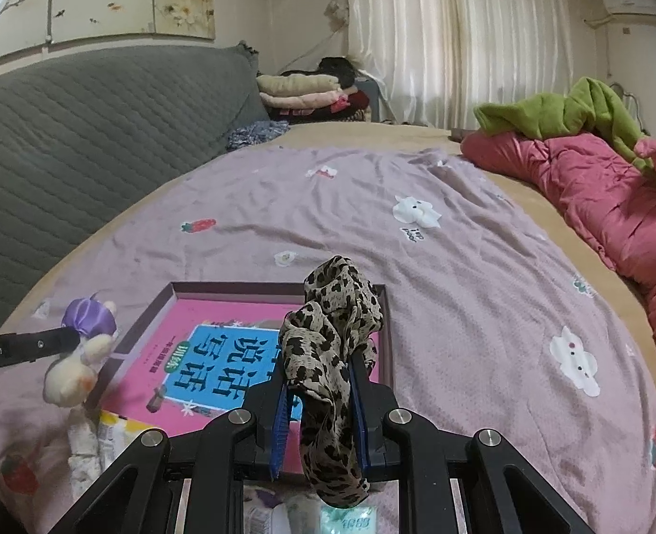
[INFO] the box at x=175, y=293 distance from the spot at pixel x=346, y=345: 357 millimeters
[INFO] sensor-to-box at x=175, y=293 distance: 388 millimeters
[INFO] camera-nearest of the spot at pixel x=182, y=376 and the spot at pixel x=185, y=209: the spot at pixel x=182, y=376
[INFO] estimated depth of the spot at pixel x=537, y=188: 716 millimeters
[INFO] range offset the spot at pixel x=157, y=341 behind the spot at pixel x=346, y=345: 203 millimeters
[INFO] more distant: the spot at pixel x=326, y=32 or the spot at pixel x=210, y=392: the spot at pixel x=326, y=32
[INFO] d(the spot at pixel x=537, y=188, the spot at pixel x=185, y=209): 997 millimeters
